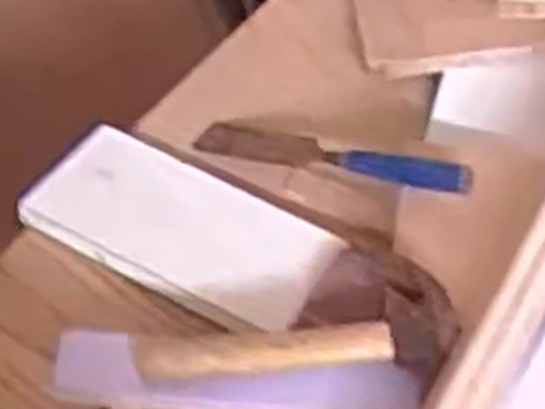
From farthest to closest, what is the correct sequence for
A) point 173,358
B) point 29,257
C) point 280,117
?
point 280,117
point 29,257
point 173,358

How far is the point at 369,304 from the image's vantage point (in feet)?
2.824

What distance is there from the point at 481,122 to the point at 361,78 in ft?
0.387

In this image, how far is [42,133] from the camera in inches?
61.59

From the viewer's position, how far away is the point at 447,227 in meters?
0.886

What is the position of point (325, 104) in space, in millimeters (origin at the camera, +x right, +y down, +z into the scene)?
(48, -91, 1110)

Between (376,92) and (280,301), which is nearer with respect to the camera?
(280,301)

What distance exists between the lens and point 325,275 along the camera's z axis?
897 millimetres

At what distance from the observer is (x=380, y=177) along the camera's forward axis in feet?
3.156

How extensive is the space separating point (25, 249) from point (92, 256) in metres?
0.052

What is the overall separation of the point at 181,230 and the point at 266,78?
262mm

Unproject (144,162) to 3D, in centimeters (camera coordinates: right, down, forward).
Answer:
(-10.2, -3.4, 98.2)

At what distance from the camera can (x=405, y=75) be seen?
42.64 inches

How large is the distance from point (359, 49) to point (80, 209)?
31.7cm

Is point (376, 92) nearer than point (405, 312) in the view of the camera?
No

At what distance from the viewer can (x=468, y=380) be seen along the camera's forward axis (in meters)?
0.783

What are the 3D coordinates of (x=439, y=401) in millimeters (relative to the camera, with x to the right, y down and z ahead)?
(104, 123, 769)

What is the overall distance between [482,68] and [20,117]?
71.0 cm

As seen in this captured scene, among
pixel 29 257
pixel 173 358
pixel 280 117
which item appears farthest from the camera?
pixel 280 117

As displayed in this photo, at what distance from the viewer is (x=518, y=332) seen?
0.814 meters

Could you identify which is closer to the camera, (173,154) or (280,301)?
(280,301)

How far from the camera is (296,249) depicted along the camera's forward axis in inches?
36.23

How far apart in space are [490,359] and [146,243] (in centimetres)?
28.1
